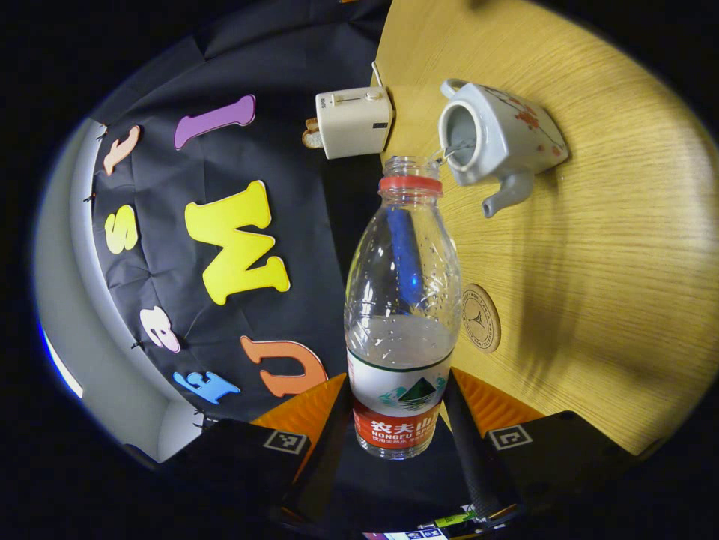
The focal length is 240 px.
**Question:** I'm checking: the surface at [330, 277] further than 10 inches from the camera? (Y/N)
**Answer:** Y

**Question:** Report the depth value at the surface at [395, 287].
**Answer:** 9.3 centimeters

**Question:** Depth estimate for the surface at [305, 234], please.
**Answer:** 59.5 centimeters

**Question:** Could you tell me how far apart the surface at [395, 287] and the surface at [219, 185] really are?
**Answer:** 70.5 centimeters

